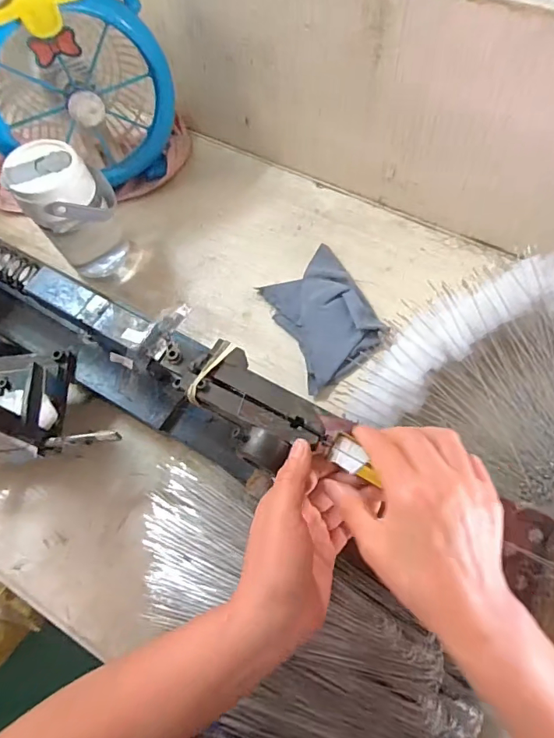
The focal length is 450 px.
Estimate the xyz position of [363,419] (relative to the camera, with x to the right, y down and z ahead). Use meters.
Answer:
(0.090, 0.050, 0.465)

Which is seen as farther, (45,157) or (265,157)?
(265,157)

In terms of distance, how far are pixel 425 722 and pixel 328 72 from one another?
63.9 cm

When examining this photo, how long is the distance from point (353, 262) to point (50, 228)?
14.40 inches

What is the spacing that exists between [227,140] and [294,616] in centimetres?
64.4

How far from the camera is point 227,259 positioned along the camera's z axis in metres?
0.607

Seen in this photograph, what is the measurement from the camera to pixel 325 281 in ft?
1.862

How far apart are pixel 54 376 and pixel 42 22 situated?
362mm

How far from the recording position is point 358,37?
0.455m

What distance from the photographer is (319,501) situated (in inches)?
13.43

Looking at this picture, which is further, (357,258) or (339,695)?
(357,258)

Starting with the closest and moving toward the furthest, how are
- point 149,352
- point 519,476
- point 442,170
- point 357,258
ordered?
point 149,352
point 519,476
point 442,170
point 357,258

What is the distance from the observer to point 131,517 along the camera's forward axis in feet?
1.602

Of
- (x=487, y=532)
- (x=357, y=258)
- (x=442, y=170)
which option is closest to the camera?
(x=487, y=532)

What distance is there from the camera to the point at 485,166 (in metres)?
0.494

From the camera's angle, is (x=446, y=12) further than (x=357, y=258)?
No

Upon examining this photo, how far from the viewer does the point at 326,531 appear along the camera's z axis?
341 mm

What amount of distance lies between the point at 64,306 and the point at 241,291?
0.238m

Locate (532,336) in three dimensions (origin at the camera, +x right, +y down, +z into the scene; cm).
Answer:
(27.6, -3.6, 47.6)

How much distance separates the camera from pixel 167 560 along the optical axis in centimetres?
45.2

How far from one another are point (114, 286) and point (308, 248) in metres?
0.261

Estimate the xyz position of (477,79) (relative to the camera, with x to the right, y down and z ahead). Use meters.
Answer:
(0.196, -0.283, 0.421)

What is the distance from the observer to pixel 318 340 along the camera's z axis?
53.1 cm
